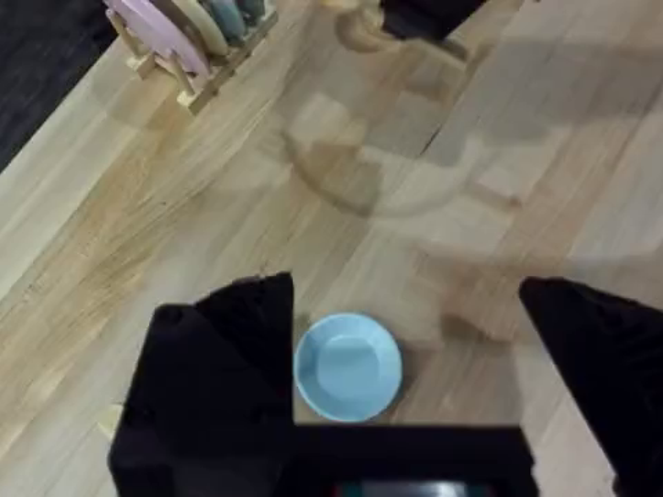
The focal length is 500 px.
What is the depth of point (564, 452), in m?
0.347
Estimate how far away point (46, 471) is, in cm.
38.3
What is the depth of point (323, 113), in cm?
44.5
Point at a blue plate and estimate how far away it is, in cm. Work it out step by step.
Pixel: (346, 363)
Edge pixels: (309, 329), (385, 405)
Size in the image = sqrt((385 - 309)**2 + (405 - 329)**2) = 107 px
Real size ~ 7.7 cm
Depth = focal length * real size / size in the image = 500 * 7.7 / 107 = 36.0 cm
